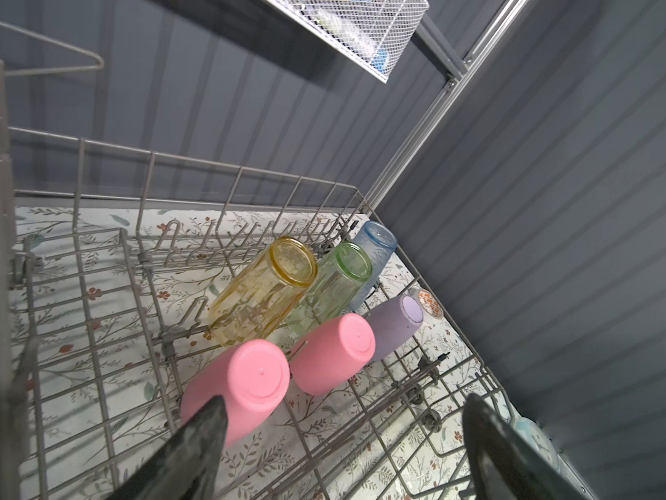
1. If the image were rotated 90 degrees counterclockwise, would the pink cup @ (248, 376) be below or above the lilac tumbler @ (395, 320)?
below
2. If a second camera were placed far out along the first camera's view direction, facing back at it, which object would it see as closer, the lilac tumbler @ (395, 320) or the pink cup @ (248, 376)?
the lilac tumbler
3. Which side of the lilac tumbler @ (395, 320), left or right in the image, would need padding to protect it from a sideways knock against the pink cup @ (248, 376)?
left
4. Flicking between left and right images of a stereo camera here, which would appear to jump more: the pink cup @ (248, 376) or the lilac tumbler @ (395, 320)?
the pink cup
